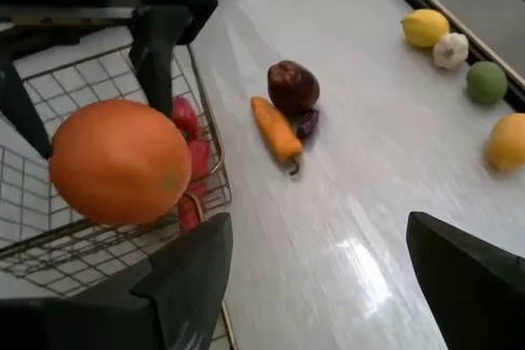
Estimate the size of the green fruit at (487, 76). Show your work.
Real size ≈ 5.6 cm
Endpoints: (487, 62), (487, 103)
Size in pixels = 103 - 62 = 41 px
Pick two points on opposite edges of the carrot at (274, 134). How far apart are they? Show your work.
Real size ≈ 3.7 cm
Endpoints: (266, 140), (290, 125)
Size in pixels = √((290 - 266)² + (140 - 125)²) = 28 px
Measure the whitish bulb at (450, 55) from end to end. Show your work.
Real size ≈ 4.9 cm
Endpoints: (450, 33), (450, 68)
Size in pixels = 68 - 33 = 35 px
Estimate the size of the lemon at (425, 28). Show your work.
Real size ≈ 5.9 cm
Endpoints: (411, 13), (437, 41)
Size in pixels = √((437 - 411)² + (41 - 13)²) = 38 px
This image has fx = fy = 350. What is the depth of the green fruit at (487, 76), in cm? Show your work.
Distance = focal length × real size / size in pixels = 350 × 5.6 / 41 = 47.8 cm
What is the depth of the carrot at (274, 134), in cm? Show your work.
Distance = focal length × real size / size in pixels = 350 × 3.7 / 28 = 46.2 cm
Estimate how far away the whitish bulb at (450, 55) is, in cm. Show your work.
Distance = focal length × real size / size in pixels = 350 × 4.9 / 35 = 49.0 cm
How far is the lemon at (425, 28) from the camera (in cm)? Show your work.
Distance = focal length × real size / size in pixels = 350 × 5.9 / 38 = 54.3 cm
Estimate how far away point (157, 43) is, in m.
0.22
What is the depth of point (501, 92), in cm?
45.3
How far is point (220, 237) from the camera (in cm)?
9.1
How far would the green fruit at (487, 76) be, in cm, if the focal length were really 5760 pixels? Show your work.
Distance = focal length × real size / size in pixels = 5760 × 5.6 / 41 = 786.7 cm
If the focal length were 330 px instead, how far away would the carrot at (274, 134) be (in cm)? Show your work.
Distance = focal length × real size / size in pixels = 330 × 3.7 / 28 = 43.6 cm
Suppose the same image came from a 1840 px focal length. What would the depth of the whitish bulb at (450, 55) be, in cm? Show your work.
Distance = focal length × real size / size in pixels = 1840 × 4.9 / 35 = 257.6 cm
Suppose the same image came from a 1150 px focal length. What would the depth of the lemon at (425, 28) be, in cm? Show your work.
Distance = focal length × real size / size in pixels = 1150 × 5.9 / 38 = 178.6 cm
